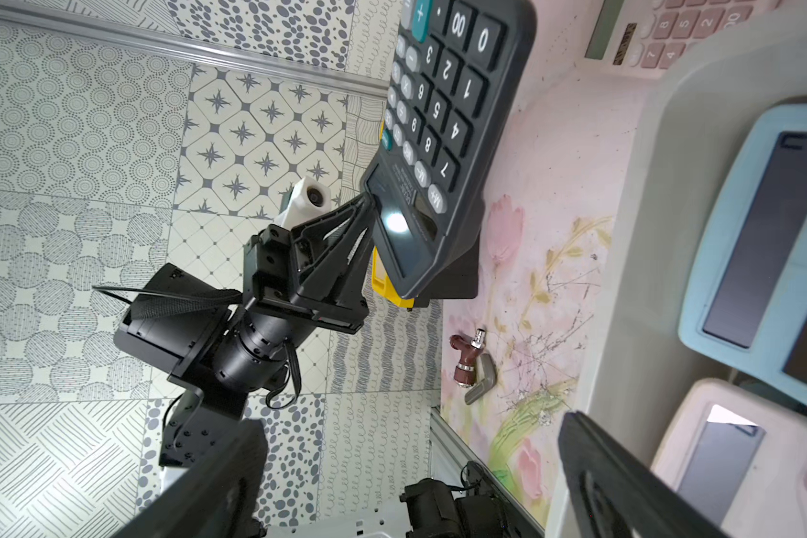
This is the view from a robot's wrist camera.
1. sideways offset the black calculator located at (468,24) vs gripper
right: 0.023 m
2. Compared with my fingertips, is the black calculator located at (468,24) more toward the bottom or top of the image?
top
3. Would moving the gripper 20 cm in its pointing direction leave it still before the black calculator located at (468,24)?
no
